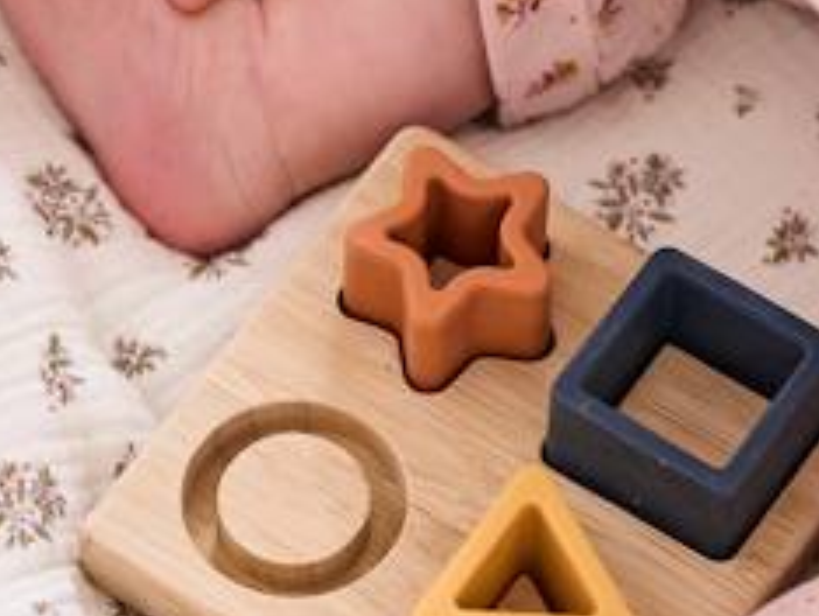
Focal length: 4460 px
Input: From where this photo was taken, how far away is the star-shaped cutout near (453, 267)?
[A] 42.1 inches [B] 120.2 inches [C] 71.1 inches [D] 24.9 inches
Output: A
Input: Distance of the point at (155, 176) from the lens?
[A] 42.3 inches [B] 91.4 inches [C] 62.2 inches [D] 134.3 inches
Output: A
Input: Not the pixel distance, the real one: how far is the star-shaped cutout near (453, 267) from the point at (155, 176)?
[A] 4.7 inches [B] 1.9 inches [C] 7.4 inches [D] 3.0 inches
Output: D
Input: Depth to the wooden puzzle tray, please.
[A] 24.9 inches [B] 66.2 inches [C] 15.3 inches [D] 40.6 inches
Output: D
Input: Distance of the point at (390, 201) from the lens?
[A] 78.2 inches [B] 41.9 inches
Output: B
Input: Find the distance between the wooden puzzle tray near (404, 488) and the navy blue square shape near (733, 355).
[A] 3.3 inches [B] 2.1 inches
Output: A
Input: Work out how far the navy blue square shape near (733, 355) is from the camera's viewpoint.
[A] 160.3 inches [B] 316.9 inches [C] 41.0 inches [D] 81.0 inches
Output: C
